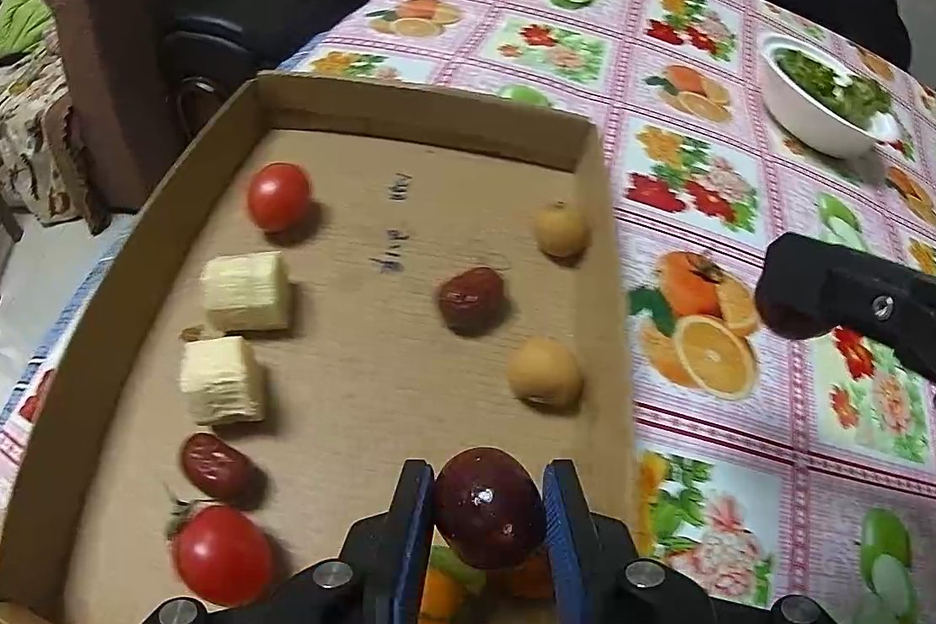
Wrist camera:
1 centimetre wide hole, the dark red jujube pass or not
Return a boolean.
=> False
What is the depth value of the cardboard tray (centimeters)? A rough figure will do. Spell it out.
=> Twenty-eight centimetres.
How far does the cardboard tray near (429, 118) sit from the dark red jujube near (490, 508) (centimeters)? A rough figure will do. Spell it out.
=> Twenty-four centimetres.
